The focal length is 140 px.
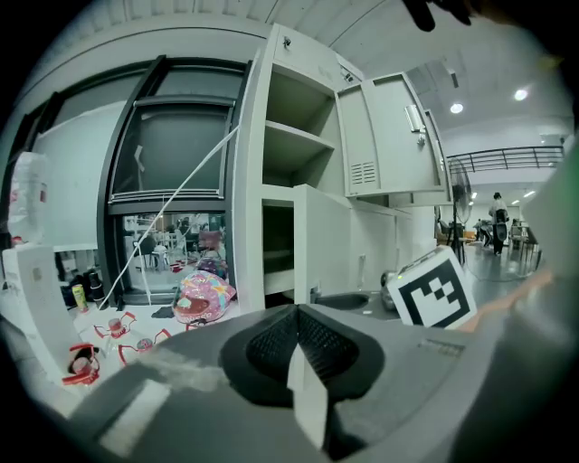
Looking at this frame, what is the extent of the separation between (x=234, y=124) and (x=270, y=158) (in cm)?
68.2

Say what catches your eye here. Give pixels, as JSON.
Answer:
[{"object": "upper-level railing", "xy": [511, 158]}]

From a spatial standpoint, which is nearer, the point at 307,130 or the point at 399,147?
the point at 399,147

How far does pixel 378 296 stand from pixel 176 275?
1626 millimetres

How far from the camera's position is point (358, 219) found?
1.273ft

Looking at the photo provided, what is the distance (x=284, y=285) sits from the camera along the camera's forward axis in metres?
0.344

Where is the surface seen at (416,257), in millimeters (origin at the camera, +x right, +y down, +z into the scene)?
(738, 131, 649)

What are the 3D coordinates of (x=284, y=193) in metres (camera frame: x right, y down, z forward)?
(-0.018, -0.087, 0.273)

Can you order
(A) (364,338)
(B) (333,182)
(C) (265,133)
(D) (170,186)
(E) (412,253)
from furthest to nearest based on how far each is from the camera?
(D) (170,186)
(E) (412,253)
(B) (333,182)
(C) (265,133)
(A) (364,338)

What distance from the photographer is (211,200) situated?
0.796 m

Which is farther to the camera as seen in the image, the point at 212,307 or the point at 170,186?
the point at 170,186

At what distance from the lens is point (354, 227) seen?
0.380 meters

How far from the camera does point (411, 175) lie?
25.7cm

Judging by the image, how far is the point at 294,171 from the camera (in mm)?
643

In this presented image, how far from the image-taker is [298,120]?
1.738 feet

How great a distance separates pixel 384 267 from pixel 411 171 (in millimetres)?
379

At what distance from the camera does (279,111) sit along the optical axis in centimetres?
46.6

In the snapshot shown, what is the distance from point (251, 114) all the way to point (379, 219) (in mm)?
508
